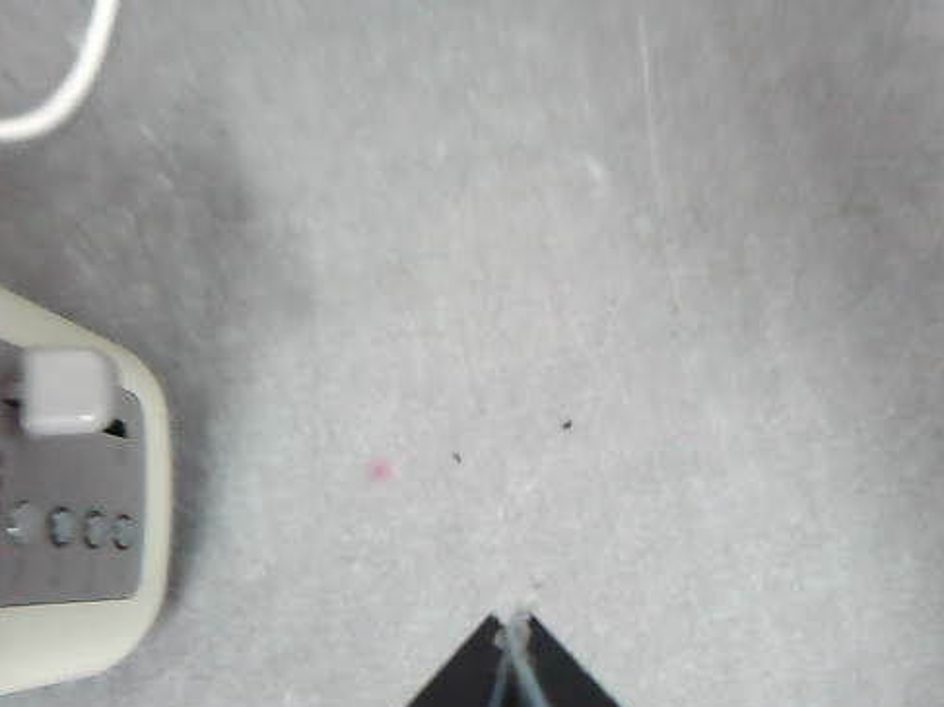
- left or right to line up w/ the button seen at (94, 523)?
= left
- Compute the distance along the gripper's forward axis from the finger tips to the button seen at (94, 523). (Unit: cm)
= 17.6
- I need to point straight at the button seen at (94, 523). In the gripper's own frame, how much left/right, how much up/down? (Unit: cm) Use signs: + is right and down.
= -15.7, 6.4
